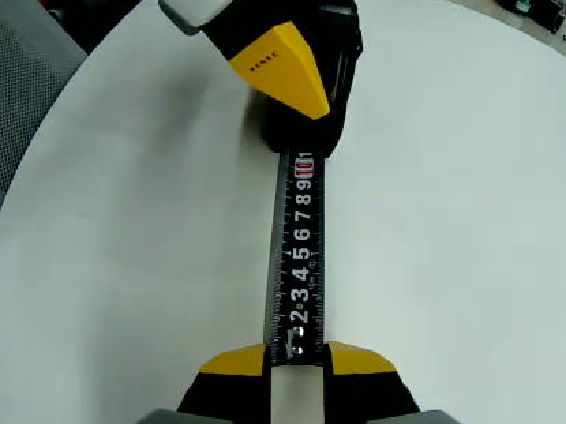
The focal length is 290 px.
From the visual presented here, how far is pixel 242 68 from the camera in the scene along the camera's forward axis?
10.9 cm

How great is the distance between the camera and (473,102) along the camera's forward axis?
0.209 m

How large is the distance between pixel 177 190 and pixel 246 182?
4.2 centimetres

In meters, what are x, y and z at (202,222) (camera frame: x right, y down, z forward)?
(-0.045, 0.006, 0.158)

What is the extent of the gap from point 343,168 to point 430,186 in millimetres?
59

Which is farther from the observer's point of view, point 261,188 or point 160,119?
point 160,119

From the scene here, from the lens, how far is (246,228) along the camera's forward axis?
15.6 cm

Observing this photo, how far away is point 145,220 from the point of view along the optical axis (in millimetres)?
158

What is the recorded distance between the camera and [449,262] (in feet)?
0.480

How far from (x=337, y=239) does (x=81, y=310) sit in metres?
0.157

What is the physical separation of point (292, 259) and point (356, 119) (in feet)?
0.377

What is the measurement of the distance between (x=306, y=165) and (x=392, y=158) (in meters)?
0.061

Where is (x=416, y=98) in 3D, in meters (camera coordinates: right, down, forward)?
(0.108, -0.093, 0.205)

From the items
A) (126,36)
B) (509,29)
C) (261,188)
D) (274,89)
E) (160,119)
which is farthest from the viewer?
(509,29)

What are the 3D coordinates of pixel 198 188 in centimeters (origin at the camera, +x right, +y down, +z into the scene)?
(-5.1, -1.4, 16.7)

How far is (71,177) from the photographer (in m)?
0.173

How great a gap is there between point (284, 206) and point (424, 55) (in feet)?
0.754

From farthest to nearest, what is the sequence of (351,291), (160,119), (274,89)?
(160,119) → (351,291) → (274,89)

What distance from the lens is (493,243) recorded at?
15.1cm

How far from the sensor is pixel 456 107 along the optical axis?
0.204m

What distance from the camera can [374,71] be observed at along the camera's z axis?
0.719 ft
